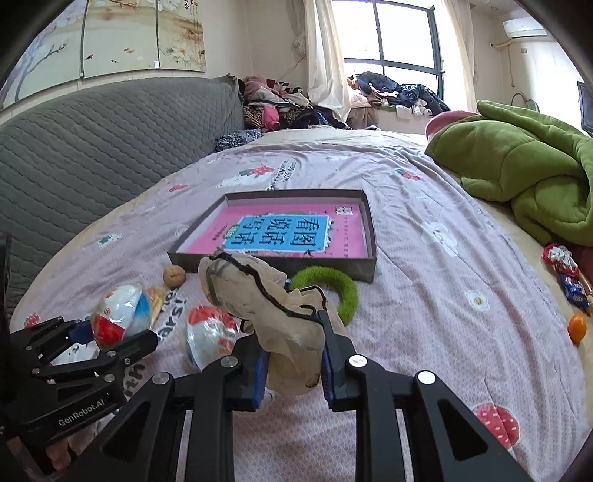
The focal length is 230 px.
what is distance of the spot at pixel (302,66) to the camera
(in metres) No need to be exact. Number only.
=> 1.9
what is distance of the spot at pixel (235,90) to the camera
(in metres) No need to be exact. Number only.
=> 1.5
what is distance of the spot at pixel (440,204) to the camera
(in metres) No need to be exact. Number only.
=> 0.4
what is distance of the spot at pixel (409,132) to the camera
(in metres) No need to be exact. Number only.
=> 2.2
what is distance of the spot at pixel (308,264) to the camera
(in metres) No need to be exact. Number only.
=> 0.3
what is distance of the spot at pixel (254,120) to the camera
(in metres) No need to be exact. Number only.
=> 1.6
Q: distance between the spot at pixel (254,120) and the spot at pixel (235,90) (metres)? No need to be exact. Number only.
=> 0.3
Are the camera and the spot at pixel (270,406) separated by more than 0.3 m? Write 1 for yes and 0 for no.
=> 0
